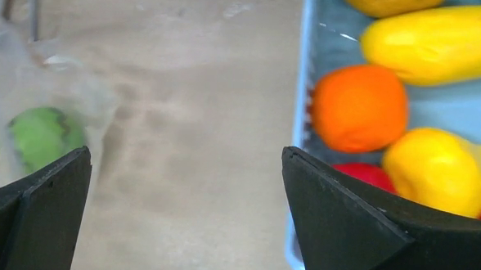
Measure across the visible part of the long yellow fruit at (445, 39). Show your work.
Physical size ≈ 5.8 cm
Opposite edges: (441, 7), (452, 81)
Size in the image = √((452 - 441)² + (81 - 7)²) = 75 px
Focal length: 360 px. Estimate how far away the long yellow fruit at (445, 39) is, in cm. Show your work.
Depth = focal length × physical size / size in the image = 360 × 5.8 / 75 = 27.8 cm
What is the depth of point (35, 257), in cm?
9.7
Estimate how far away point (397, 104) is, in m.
0.26
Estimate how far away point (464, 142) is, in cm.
25.4
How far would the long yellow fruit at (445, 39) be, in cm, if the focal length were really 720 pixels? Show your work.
Depth = focal length × physical size / size in the image = 720 × 5.8 / 75 = 55.7 cm
